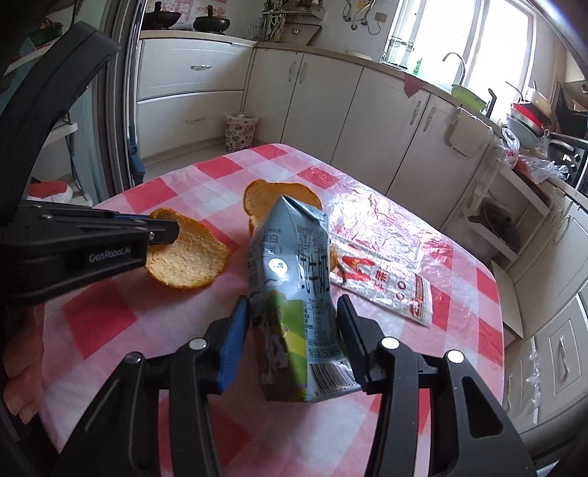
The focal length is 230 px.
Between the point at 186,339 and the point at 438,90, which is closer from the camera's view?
the point at 186,339

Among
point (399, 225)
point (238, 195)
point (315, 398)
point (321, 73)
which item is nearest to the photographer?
point (315, 398)

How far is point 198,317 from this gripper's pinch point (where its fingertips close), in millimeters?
72

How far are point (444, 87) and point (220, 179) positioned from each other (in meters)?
1.696

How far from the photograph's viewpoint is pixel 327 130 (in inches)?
45.10

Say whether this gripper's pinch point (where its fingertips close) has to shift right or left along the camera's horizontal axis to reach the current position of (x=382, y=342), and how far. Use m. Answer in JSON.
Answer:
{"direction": "right", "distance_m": 0.031}

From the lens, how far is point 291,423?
10.6cm

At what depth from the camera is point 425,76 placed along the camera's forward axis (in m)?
1.043

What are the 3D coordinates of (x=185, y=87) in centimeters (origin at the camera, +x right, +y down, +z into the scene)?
(-58.6, -85.7, 89.3)

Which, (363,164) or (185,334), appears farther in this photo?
(363,164)

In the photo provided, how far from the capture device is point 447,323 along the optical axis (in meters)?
0.189

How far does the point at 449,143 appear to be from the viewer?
0.808 metres

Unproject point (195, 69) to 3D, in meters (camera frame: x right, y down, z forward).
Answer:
(-0.533, -0.954, 0.854)

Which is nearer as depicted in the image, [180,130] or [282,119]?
[180,130]

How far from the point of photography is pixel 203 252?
0.168 meters

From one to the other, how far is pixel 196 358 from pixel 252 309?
5.8 cm

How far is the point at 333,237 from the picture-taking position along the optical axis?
0.244m

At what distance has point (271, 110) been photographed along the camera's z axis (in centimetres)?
124.1

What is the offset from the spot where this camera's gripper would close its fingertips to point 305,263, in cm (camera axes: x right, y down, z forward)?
(0.6, -2.6, 0.0)

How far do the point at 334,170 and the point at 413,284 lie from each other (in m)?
0.250

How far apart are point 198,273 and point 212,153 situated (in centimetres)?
136.1

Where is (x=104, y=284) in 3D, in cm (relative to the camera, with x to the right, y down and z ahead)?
(-15.3, 3.2, 13.2)

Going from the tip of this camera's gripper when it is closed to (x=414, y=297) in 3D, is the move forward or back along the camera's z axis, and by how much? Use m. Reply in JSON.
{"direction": "forward", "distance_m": 0.076}

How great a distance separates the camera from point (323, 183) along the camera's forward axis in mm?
332

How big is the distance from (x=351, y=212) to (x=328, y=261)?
176mm

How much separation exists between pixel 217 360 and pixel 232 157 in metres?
0.324

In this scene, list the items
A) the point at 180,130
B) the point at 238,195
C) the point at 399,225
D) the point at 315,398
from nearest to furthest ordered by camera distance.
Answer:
the point at 315,398 → the point at 238,195 → the point at 399,225 → the point at 180,130
